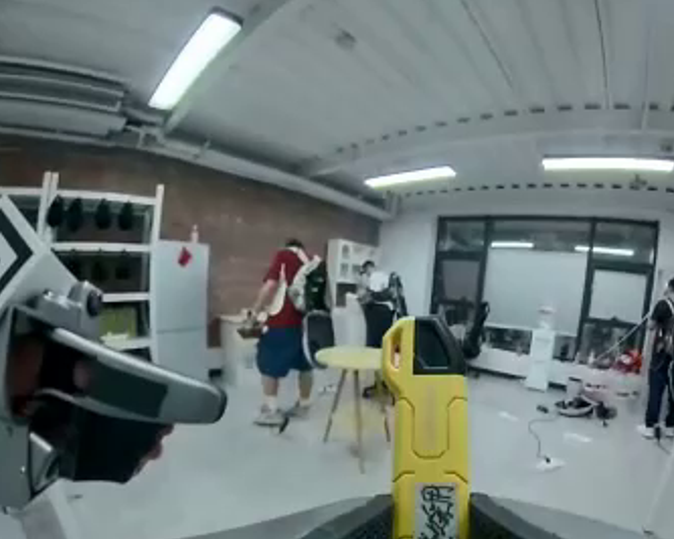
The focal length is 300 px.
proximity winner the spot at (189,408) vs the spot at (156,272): the spot at (189,408)
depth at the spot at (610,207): 3.13 m
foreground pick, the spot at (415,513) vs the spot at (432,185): the spot at (415,513)
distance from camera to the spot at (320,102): 3.00 m
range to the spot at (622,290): 2.95 m
